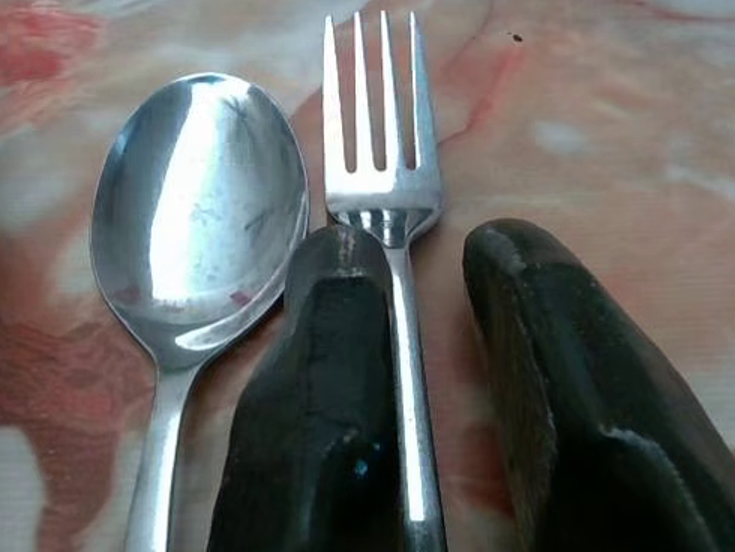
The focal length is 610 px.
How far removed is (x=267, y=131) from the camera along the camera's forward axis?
11.5cm

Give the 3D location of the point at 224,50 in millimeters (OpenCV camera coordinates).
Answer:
(-37, -58, 152)

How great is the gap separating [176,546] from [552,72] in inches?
5.08

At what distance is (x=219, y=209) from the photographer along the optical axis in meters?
0.104

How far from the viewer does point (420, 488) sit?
0.288 ft

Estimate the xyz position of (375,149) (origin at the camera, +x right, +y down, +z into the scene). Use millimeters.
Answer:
(2, -27, 128)

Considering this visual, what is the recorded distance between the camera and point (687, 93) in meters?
0.142

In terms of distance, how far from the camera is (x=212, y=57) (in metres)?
0.150

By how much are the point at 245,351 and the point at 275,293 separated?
0.035 feet

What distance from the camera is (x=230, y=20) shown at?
161 millimetres

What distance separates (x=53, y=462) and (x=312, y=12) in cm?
12.9

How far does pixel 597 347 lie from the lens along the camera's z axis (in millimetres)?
69

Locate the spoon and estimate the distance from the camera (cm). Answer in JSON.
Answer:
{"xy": [200, 212], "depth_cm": 10.3}

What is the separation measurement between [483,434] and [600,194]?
59mm

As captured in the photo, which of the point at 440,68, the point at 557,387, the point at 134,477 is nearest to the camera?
the point at 557,387

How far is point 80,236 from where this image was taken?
114 millimetres

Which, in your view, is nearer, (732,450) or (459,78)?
(732,450)
